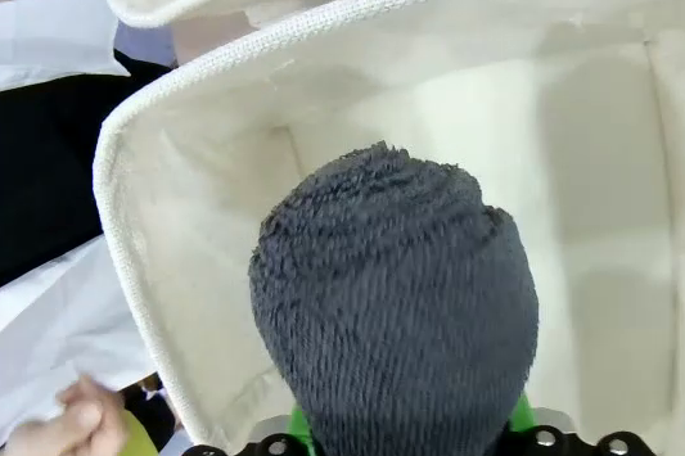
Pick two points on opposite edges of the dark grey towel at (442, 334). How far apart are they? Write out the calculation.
Real size ≈ 6.4 cm
Edge pixels: (296, 401), (536, 291)
Apparent size = √((536 - 296)² + (401 - 291)²) = 264 px
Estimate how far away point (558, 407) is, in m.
0.268
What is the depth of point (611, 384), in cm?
25.5
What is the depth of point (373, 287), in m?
0.098
